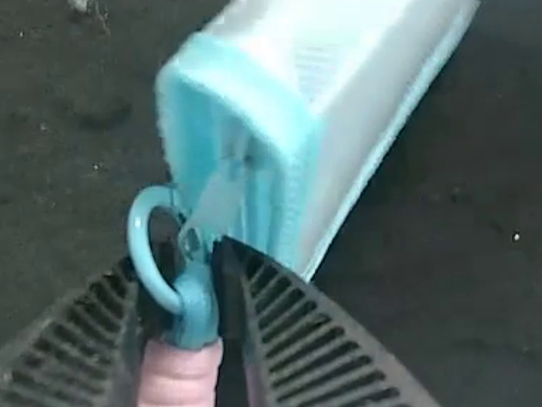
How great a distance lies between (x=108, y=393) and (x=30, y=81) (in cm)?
16.2

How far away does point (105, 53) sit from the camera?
23.7cm

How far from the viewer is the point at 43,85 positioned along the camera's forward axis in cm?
22.4

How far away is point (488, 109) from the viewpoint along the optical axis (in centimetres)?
27.3

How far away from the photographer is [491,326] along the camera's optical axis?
229mm

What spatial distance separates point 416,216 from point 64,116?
132mm

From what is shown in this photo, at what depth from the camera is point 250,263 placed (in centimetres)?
12.2

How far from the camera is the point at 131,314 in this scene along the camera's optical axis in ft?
0.354

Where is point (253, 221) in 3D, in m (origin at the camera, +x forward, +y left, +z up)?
(0.131, 0.004, -0.004)

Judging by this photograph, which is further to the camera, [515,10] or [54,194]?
[515,10]

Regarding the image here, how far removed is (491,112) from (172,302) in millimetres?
197

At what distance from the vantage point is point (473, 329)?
22.7 centimetres

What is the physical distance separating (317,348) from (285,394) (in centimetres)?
1.1

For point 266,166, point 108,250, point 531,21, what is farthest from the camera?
point 531,21

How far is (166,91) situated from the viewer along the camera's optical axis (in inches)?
4.71

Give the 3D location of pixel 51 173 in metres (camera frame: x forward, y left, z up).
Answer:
(0.210, 0.073, 0.010)

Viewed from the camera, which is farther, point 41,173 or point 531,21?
point 531,21
